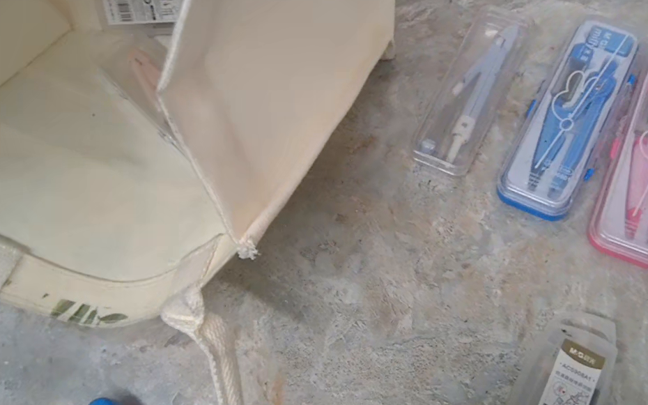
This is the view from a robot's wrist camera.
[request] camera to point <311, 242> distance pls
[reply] 32.9 centimeters
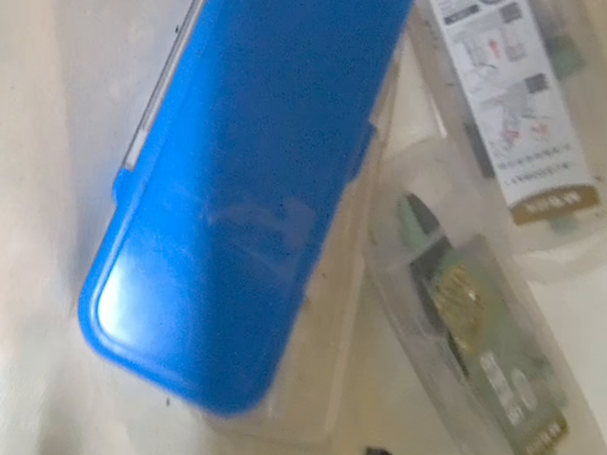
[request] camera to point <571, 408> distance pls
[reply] 24.3 centimeters
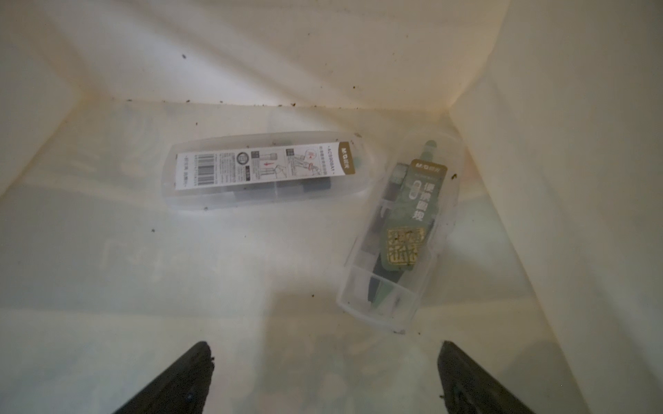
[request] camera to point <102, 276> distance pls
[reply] 13.8 centimeters
